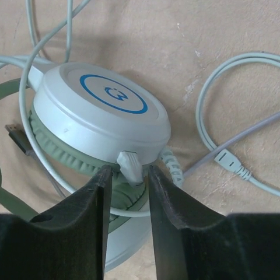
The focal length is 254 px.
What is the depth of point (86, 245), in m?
0.07
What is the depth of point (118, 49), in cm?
22.7
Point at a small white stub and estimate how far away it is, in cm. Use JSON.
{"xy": [130, 166], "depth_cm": 14.4}
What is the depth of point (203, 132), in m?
0.20
